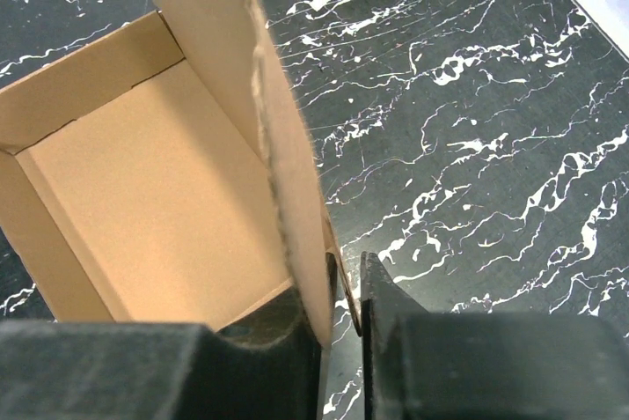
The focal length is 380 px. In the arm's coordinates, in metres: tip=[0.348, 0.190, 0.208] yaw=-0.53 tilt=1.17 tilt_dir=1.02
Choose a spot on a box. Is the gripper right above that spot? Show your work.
Box: pixel (152, 140)
Going straight down, the gripper lands at: (343, 300)
Error right in the image ≈ -0.182 m
Error up in the image ≈ 0.146 m
Image right, in the arm's axes = (cos(yaw), sin(yaw)) = (cos(-0.53), sin(-0.53)) = (0.863, -0.506)
Image up, in the arm's axes = (-sin(yaw), cos(yaw)) = (0.506, 0.863)
Move = error right × image right + error up × image up = -0.182 × (0.863, -0.506) + 0.146 × (0.506, 0.863) = (-0.083, 0.218) m
New position = tip + move = (0.348, 0.190) + (-0.083, 0.218) = (0.265, 0.408) m
Distance to move = √((-0.083)² + 0.218²) = 0.233 m
Lined up (within 0.02 m)? 0.233 ≥ 0.02, so no
